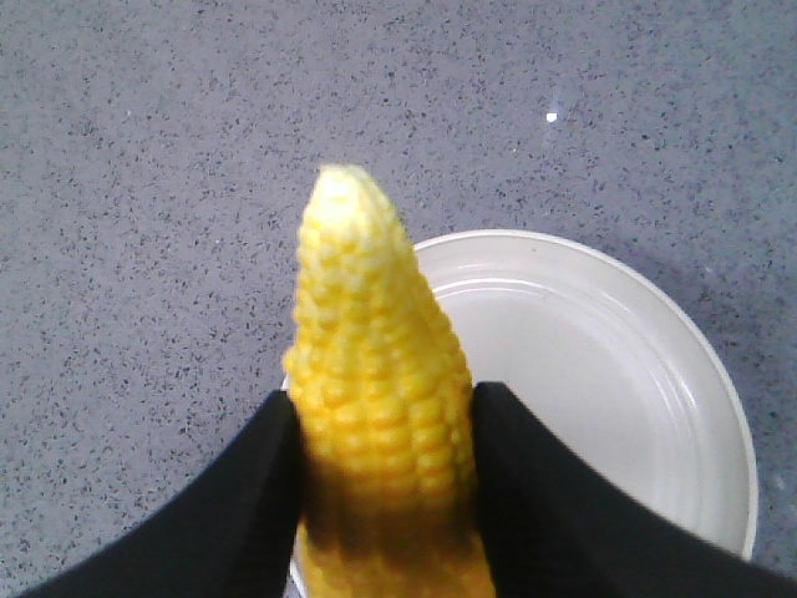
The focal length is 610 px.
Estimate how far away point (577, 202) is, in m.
0.319
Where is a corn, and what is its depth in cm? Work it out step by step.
Pixel: (380, 389)
Edge pixels: (289, 394), (468, 375)
Apparent span = √((468 - 289)² + (394 - 375)²) = 180 px
Real span ≈ 3.3 cm
Distance = focal length · real span / apparent span = 610 · 3.3 / 180 = 11.2 cm
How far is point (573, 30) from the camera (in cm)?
35.6
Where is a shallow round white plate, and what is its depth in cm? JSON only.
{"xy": [554, 320], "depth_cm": 29.1}
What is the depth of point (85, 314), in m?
0.340
